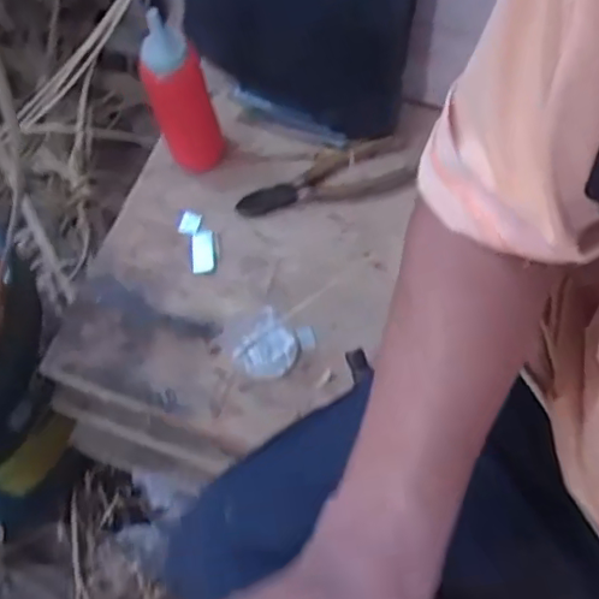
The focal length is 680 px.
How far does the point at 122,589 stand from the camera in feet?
2.672

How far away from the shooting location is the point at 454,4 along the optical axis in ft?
1.851

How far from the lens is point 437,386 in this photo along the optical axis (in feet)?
1.010

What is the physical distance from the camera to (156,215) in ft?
2.136

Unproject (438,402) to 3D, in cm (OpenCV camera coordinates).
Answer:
(6.2, 4.5, 30.5)

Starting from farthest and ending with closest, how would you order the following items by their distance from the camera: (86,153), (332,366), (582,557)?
(86,153) → (332,366) → (582,557)

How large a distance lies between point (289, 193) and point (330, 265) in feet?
0.275

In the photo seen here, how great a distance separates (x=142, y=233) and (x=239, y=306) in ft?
0.403

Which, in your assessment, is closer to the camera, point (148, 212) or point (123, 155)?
point (148, 212)

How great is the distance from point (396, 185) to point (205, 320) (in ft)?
0.709

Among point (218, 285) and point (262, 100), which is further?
point (262, 100)

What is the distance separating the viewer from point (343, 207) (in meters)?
0.633

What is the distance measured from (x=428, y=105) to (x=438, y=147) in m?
0.336

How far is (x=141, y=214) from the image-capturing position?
65.5 cm

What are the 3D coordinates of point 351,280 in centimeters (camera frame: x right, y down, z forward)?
(4.6, -1.7, 60.4)

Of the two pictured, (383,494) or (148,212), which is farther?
(148,212)

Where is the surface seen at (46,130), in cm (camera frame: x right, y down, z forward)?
(-38.2, -25.5, 102.2)

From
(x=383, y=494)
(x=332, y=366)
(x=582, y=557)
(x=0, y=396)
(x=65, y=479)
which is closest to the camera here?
(x=383, y=494)

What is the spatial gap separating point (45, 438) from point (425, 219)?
53.4cm

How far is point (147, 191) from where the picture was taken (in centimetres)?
66.3

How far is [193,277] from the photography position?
2.037 ft

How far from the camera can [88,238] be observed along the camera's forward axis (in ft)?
3.296

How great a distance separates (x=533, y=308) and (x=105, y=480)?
2.235ft
